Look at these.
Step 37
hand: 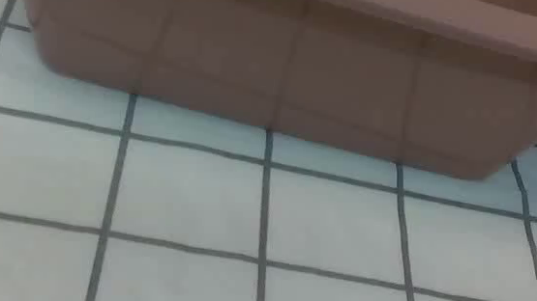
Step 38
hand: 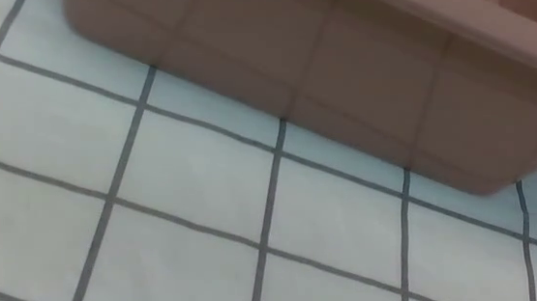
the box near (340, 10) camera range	24cm
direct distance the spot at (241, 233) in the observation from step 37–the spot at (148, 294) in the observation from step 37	4cm
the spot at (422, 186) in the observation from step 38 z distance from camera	31cm
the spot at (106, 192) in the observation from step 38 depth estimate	26cm
